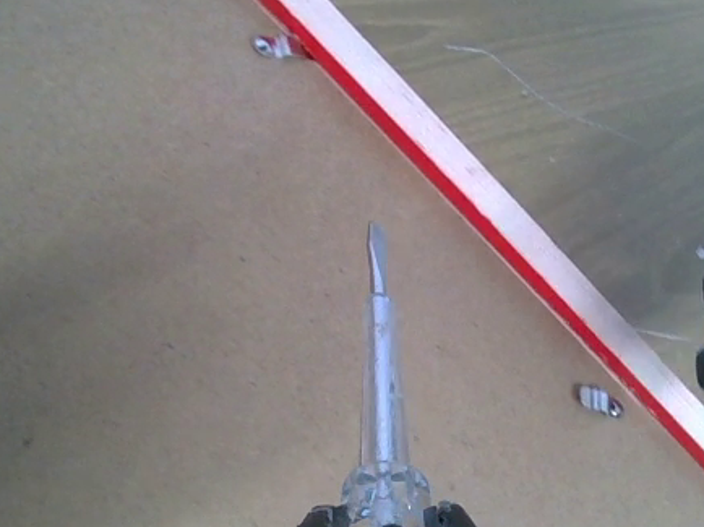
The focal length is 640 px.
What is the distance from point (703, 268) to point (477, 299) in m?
0.139

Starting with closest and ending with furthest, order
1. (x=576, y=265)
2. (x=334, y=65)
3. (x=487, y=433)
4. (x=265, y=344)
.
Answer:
1. (x=265, y=344)
2. (x=487, y=433)
3. (x=334, y=65)
4. (x=576, y=265)

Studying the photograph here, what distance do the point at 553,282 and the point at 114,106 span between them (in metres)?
0.158

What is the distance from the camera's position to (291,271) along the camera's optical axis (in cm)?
19.2

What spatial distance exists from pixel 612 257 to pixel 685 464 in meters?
0.089

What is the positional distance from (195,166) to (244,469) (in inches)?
3.45

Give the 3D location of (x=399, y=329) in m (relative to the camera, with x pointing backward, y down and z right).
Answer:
(-0.200, 0.021, 0.015)

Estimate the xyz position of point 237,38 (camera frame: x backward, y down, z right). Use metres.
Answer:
(-0.212, -0.072, -0.036)

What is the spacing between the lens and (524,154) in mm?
263

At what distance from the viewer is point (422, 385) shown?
0.197m

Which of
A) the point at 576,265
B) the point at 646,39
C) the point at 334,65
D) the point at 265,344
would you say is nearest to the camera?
the point at 265,344

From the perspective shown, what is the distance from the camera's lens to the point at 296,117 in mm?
210

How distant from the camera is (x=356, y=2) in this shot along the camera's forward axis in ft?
0.824

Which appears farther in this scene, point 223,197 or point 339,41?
point 339,41

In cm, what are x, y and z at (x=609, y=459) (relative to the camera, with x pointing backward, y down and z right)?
(-22.0, 7.1, 9.3)

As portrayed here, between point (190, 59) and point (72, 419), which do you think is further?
point (190, 59)

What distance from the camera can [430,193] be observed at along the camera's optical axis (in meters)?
0.224

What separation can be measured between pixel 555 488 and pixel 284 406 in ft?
0.324

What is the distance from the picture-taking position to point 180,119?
7.62 inches

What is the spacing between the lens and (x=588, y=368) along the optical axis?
0.229 meters

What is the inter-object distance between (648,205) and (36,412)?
0.841 feet

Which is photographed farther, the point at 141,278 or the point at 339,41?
the point at 339,41

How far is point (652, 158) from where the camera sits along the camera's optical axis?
0.976 ft
